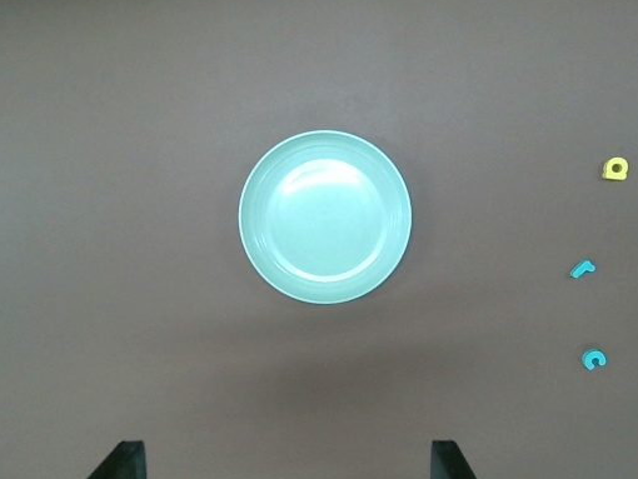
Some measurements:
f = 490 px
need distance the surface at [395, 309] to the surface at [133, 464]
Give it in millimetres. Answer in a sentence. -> The surface at [133, 464] lies at a distance from the surface at [395, 309] of about 473 mm.
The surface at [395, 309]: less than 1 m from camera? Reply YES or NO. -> YES
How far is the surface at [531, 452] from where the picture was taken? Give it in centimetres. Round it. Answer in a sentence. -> The surface at [531, 452] has a depth from the camera of 59 cm.
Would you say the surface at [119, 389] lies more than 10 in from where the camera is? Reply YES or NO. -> YES
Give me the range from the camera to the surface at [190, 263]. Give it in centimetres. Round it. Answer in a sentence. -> The surface at [190, 263] lies at roughly 59 cm from the camera.
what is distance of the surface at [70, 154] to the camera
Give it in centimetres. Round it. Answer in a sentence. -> In this image, the depth of the surface at [70, 154] is roughly 58 cm.
